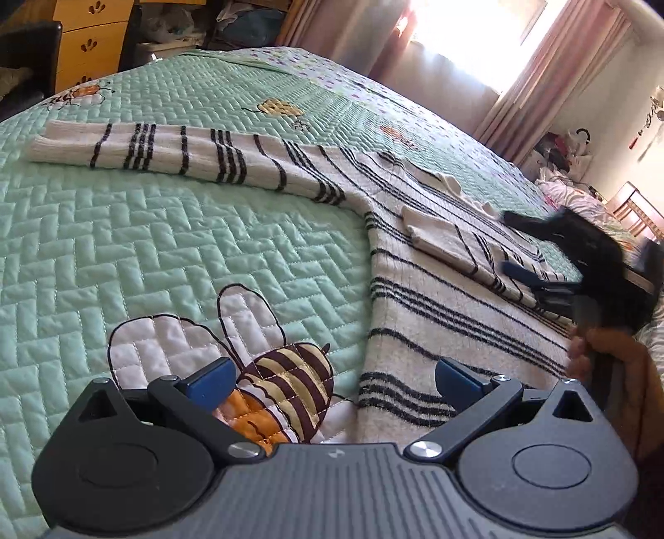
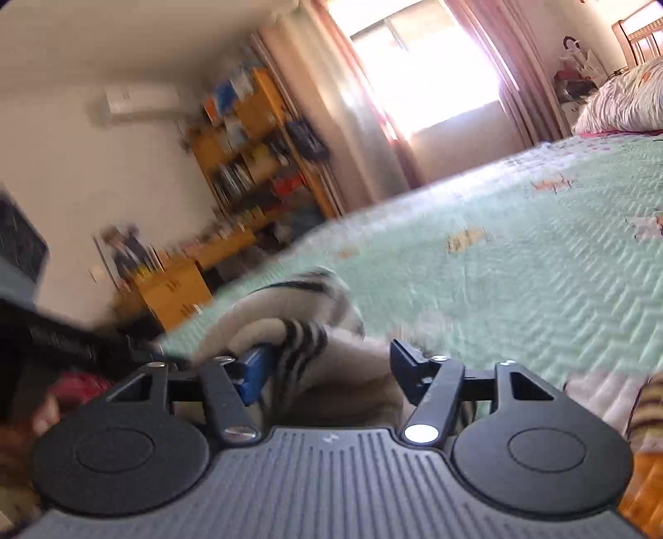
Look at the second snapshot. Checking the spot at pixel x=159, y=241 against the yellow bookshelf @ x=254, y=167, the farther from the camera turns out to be the yellow bookshelf @ x=254, y=167.
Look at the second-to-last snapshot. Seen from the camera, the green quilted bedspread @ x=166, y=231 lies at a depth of 19.6 cm.
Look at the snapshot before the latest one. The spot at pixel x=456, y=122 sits 202.8 cm from the camera.
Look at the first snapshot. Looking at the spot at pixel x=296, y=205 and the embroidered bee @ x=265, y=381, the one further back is the spot at pixel x=296, y=205.
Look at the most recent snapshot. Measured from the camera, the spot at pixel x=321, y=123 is 233.4 cm away.
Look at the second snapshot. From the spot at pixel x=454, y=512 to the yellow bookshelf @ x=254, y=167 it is 269.3 cm.
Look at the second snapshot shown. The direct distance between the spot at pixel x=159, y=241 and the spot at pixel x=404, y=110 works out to 218.7 cm.
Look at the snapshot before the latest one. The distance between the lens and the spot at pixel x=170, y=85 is 35.8 cm.
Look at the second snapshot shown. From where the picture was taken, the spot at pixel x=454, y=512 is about 3.7 cm away.
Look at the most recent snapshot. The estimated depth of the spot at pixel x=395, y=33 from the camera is 208.0 cm.
